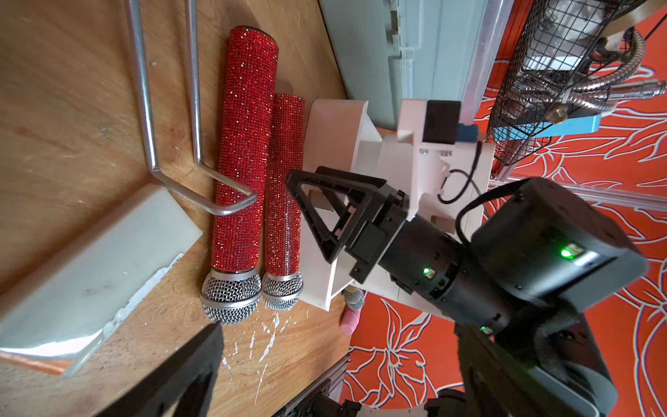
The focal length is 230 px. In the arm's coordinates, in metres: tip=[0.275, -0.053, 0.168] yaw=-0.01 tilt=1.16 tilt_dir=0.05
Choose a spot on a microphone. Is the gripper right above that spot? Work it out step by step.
Microphone: pixel (230, 294)
Spot straight below the gripper: (136, 252)
Offset right in the picture: about 0.041 m
Offset up in the picture: about -0.060 m
Picture right, in the arm's axes = (cos(yaw), sin(yaw)) = (cos(-0.01), sin(-0.01)) = (1.000, -0.010)
Picture up, in the arm's axes = (-sin(yaw), cos(yaw)) = (0.010, 1.000)
Move = offset right * picture right + offset up * picture up = 0.041 * (1.000, -0.010) + (-0.060) * (0.010, 1.000) = (0.040, -0.060) m
New position = tip + move = (0.275, -0.053) + (0.040, -0.060) = (0.315, -0.113) m
Length of the move = sqrt(0.040^2 + (-0.060)^2) = 0.072 m
Lined up (within 0.02 m)? 0.072 >= 0.02, so no
